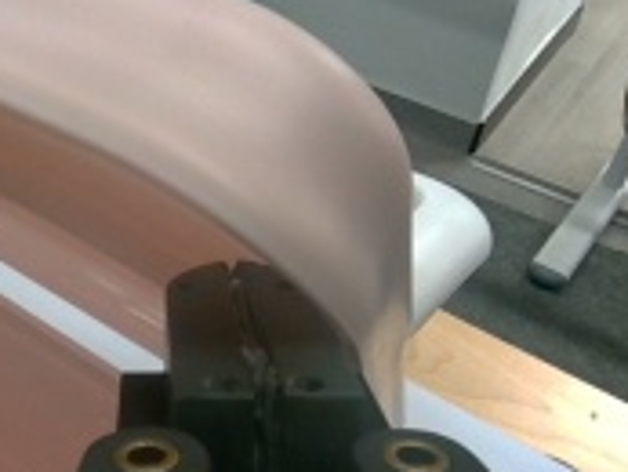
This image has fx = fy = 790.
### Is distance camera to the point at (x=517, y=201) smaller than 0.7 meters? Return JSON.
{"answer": false}

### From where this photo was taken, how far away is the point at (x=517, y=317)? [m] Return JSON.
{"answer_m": 1.43}

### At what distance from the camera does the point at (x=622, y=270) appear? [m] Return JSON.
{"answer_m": 1.57}

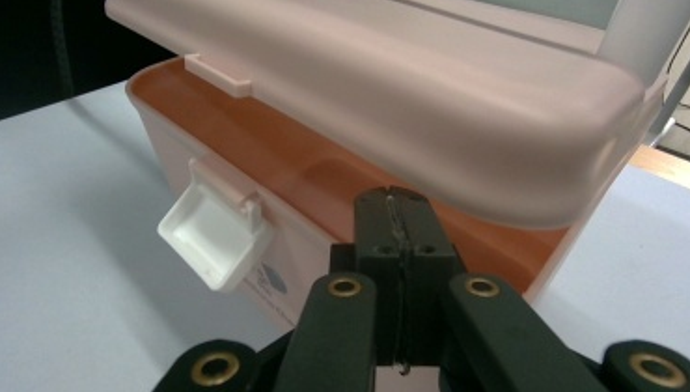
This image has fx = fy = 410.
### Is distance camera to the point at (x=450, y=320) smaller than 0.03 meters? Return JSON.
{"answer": false}

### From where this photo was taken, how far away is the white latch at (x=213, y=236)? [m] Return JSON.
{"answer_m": 0.16}

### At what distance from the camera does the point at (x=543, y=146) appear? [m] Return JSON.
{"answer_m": 0.07}

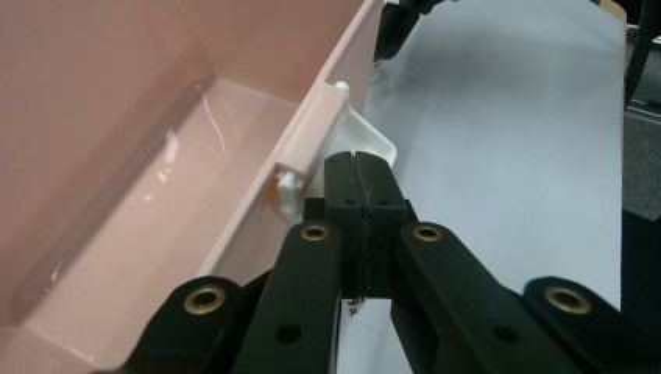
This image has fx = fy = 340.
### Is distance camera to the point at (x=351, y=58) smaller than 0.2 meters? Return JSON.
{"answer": true}

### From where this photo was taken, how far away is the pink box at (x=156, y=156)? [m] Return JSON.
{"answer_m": 0.24}

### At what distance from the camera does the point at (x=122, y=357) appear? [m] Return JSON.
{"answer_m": 0.18}

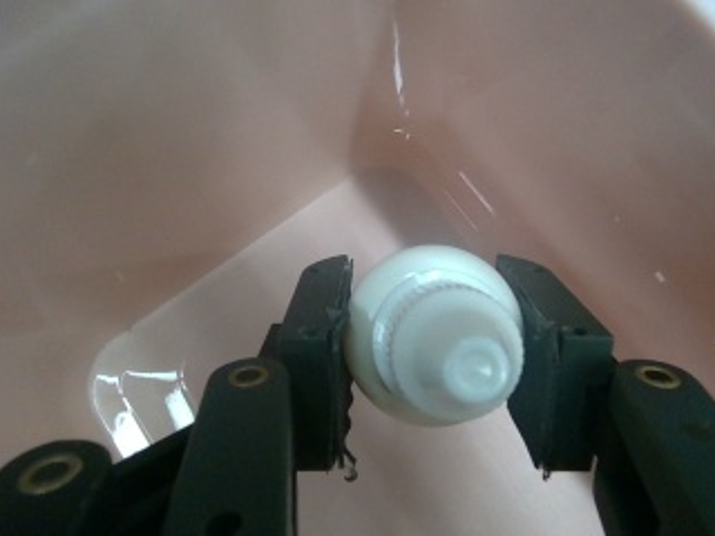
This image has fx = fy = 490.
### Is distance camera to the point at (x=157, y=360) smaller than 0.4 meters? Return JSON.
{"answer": true}

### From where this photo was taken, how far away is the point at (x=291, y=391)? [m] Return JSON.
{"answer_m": 0.08}

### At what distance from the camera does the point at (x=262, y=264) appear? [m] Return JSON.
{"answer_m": 0.18}

